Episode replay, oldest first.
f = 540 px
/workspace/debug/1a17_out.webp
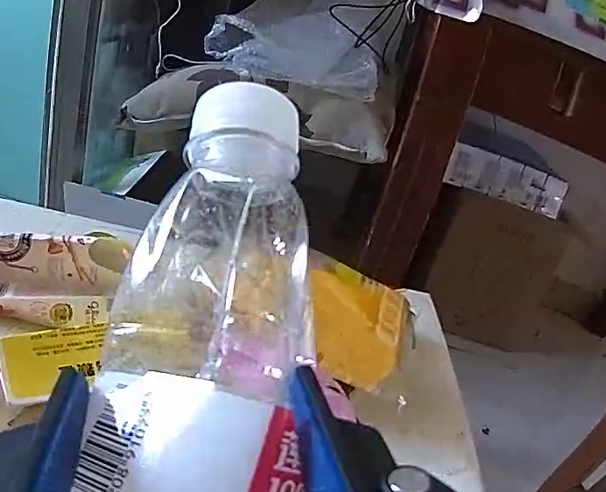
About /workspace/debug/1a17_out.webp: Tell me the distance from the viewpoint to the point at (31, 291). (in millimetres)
roughly 326 mm
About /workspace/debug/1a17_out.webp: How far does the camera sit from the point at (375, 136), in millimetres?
roughly 897 mm
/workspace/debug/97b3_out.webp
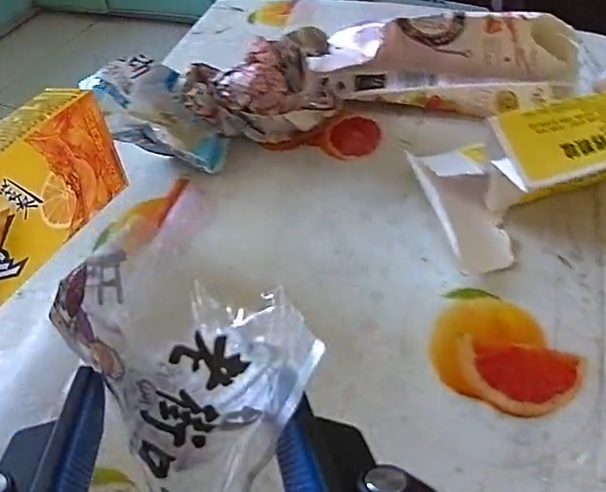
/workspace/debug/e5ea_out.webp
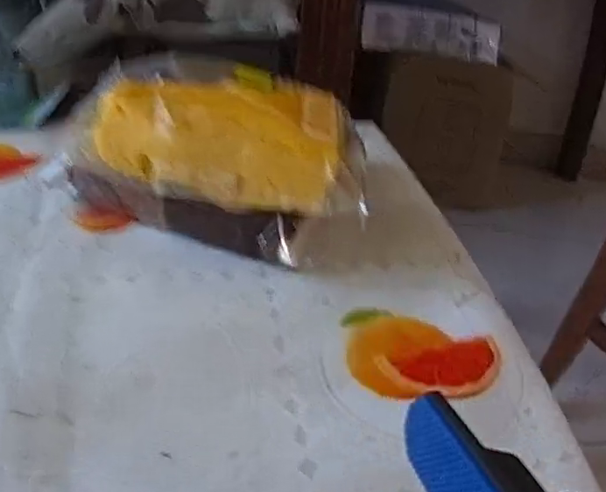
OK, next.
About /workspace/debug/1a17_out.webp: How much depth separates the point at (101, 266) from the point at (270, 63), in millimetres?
roughly 592 mm
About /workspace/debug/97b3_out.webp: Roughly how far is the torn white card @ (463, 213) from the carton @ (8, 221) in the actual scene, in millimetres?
roughly 203 mm
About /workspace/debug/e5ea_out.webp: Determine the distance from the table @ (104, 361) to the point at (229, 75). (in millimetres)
roughly 143 mm
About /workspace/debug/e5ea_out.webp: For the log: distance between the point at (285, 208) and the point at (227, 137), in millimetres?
roughly 41 mm
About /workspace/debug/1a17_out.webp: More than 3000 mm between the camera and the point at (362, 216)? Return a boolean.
false
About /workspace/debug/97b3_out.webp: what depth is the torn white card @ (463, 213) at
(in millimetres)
roughly 250 mm
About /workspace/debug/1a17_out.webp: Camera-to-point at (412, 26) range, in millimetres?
roughly 1258 mm
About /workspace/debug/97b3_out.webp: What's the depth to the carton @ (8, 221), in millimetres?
roughly 194 mm
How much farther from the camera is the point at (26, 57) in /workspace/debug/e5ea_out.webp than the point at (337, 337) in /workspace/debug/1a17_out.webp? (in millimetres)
489 mm
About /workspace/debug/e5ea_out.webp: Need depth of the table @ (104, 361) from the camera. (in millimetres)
roughly 201 mm
